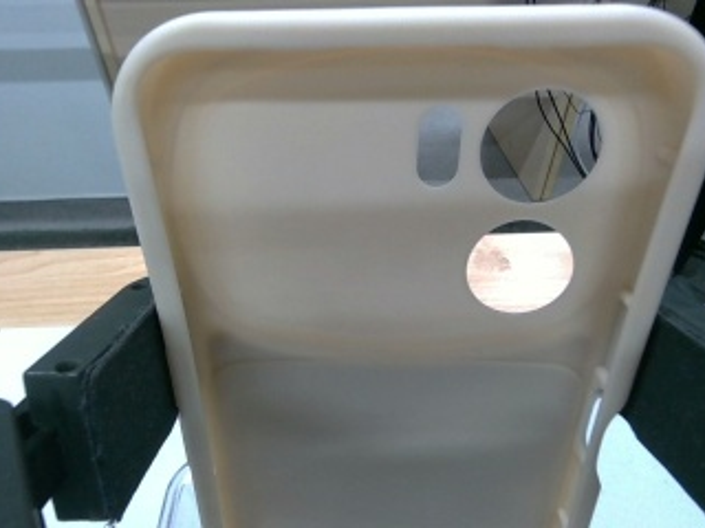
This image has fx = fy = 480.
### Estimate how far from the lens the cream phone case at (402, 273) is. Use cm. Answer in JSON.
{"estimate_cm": 7.5}

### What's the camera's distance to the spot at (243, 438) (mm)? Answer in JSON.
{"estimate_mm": 88}

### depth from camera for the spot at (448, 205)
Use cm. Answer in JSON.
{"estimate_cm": 7.0}

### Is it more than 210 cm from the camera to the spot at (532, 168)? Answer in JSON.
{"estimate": false}

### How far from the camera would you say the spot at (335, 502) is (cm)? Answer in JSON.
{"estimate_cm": 9.7}

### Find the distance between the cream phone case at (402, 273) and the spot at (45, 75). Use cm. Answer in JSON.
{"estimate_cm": 140.9}

